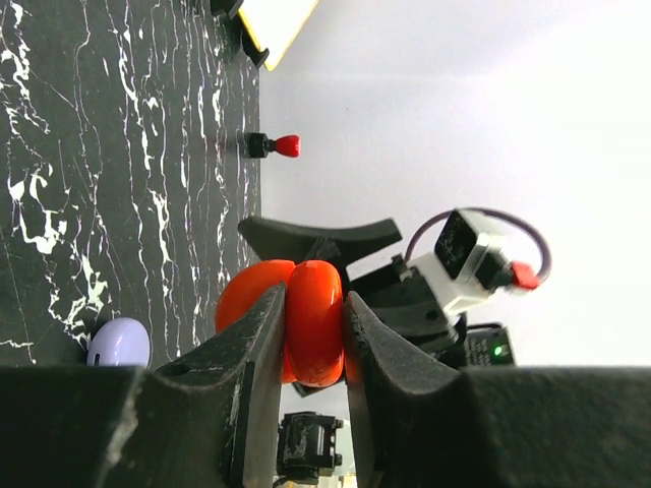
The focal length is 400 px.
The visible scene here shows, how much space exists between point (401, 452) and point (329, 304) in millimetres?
80

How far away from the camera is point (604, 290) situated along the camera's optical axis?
745mm

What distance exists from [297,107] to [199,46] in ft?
1.085

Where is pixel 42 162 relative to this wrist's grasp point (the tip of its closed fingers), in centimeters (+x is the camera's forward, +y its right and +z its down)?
(4.8, -13.6, -6.1)

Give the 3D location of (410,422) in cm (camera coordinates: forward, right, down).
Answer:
(5.0, 1.2, 2.2)

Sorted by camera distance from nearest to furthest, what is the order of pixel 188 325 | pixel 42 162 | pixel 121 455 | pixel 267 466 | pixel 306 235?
pixel 121 455, pixel 267 466, pixel 42 162, pixel 306 235, pixel 188 325

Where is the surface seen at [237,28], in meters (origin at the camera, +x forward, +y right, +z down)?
(0.538, -0.110, -0.297)

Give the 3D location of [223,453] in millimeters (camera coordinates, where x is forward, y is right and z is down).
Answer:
(62, -15, 32)

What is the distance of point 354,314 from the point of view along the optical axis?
4.49 inches

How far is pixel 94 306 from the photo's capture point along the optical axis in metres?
0.243

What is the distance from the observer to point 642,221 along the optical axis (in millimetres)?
714

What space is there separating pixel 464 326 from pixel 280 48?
1.675 ft

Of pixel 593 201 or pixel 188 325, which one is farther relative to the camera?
pixel 593 201

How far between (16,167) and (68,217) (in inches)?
1.61

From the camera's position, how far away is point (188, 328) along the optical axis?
15.63 inches

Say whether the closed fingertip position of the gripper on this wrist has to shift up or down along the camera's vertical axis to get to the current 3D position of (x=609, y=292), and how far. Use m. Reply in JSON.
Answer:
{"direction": "down", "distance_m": 0.067}

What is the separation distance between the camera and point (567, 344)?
0.775m

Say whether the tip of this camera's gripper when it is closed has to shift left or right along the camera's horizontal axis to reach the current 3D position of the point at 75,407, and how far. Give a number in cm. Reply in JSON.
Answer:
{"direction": "left", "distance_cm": 1.8}

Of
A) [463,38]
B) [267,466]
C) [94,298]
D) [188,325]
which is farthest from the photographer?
[463,38]

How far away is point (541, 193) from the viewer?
0.716m

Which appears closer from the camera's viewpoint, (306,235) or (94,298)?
(94,298)

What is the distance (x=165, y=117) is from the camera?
1.090 feet

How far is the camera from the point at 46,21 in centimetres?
19.8

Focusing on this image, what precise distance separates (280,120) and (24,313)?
0.601 m

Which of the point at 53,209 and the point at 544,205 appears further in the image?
the point at 544,205

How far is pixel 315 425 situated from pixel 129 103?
46.0cm

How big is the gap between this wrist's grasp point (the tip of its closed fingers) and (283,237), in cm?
13.6
